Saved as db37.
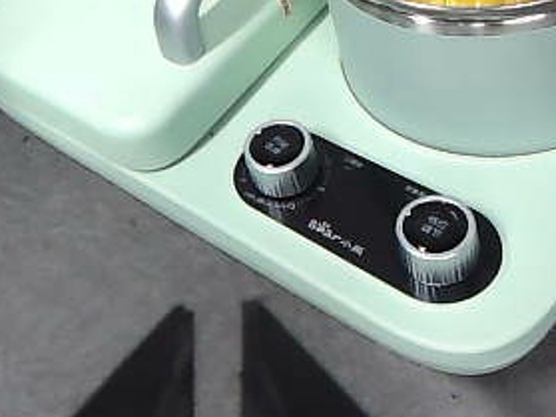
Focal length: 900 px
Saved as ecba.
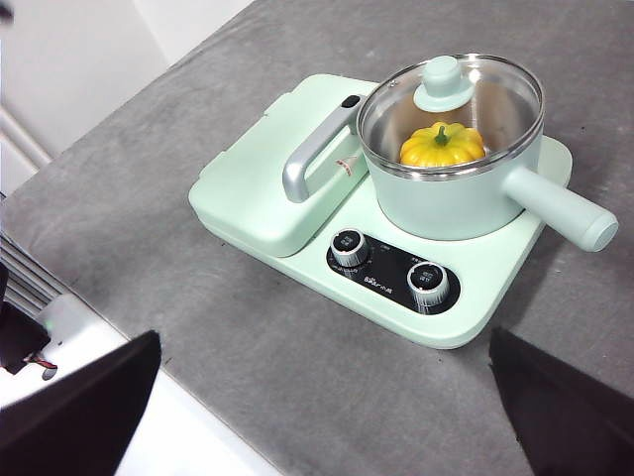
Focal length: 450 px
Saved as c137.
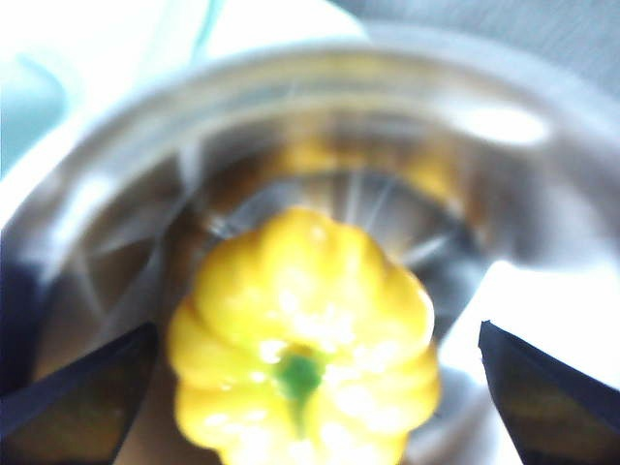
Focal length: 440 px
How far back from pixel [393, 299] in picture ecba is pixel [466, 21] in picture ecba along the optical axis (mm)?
About 350 mm.
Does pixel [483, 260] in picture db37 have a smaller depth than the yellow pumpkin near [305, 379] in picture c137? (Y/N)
N.
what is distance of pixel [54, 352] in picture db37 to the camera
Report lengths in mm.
About 470 mm.
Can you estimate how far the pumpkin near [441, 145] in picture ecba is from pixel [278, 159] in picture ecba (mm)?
About 180 mm.
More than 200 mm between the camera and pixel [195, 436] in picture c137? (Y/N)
N.
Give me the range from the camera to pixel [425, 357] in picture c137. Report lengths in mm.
About 116 mm.
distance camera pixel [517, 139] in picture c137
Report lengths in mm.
About 194 mm.
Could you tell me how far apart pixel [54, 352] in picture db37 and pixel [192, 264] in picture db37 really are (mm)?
About 84 mm.
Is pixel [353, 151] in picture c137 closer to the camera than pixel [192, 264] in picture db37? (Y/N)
Y.
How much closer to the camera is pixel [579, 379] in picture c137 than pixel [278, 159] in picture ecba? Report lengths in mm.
414 mm.
